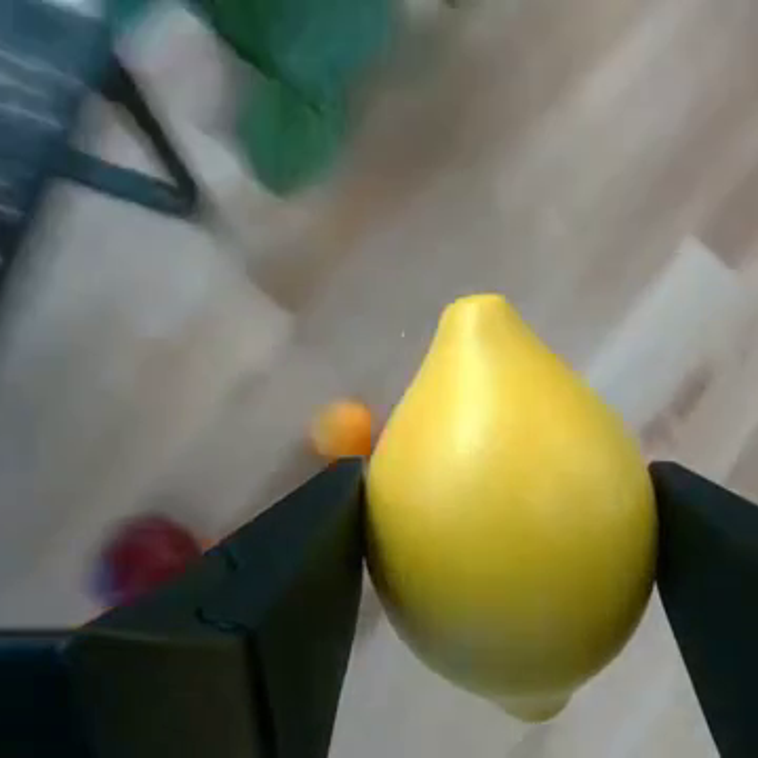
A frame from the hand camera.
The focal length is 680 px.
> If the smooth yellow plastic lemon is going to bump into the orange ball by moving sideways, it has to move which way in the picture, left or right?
Left.
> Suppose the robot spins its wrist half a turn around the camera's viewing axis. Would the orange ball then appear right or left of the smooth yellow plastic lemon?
Right.
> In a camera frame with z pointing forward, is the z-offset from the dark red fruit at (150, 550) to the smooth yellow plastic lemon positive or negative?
Negative.
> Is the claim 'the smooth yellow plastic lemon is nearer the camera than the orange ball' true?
Yes.
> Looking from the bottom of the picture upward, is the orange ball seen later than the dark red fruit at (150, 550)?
Yes.
